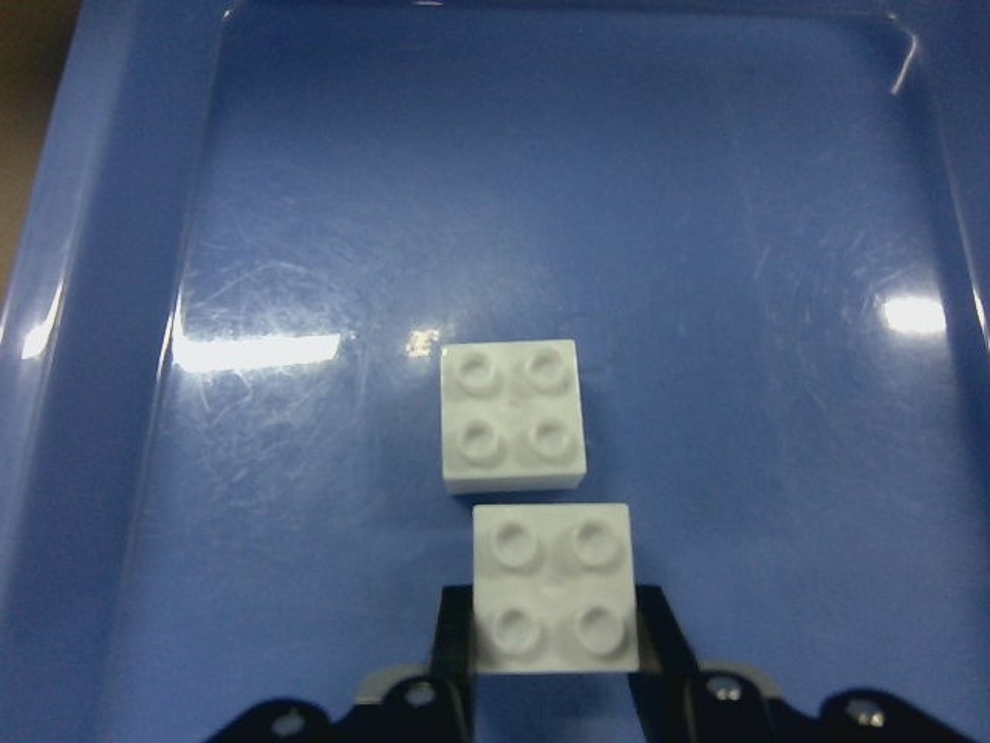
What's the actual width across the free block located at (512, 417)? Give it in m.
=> 0.031
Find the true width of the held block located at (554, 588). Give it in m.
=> 0.032
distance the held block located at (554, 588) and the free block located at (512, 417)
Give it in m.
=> 0.038
